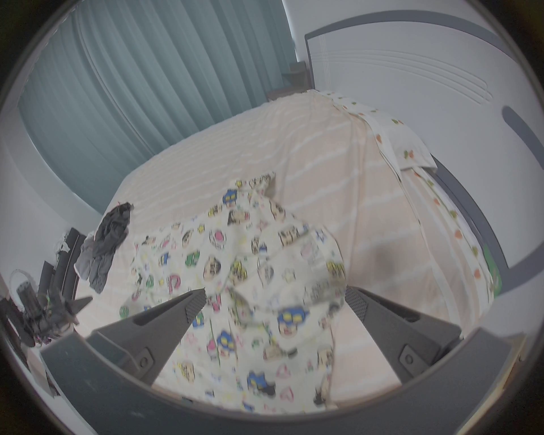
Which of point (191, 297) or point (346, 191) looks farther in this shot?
point (346, 191)

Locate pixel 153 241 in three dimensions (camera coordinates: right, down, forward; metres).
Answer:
(-0.386, 0.078, 0.400)

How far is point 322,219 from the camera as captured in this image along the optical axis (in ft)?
0.91

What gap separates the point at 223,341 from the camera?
208 millimetres

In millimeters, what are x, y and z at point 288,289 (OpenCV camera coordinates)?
(29, 120, 229)

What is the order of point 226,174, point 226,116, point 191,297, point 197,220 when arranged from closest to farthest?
1. point 191,297
2. point 197,220
3. point 226,174
4. point 226,116

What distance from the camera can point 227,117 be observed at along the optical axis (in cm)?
124.8

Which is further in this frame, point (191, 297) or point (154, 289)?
point (154, 289)

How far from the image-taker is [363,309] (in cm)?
7.0

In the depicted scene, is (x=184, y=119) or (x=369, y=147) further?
(x=184, y=119)

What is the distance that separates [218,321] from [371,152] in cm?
46.7

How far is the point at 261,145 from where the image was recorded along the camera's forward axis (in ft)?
1.66

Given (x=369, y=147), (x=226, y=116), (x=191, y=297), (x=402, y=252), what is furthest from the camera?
(x=226, y=116)

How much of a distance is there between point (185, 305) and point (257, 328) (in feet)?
0.63

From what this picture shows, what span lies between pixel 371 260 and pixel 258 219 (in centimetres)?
23.2

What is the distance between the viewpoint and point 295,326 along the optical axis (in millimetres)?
184

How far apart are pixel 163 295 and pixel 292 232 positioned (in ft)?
1.12

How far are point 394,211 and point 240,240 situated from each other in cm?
32.2

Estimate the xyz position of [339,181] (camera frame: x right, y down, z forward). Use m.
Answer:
(0.143, -0.075, 0.286)

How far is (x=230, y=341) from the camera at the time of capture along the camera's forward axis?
20.6 cm

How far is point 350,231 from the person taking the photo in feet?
0.79

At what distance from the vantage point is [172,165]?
75.6cm

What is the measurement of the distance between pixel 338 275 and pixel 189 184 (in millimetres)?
589
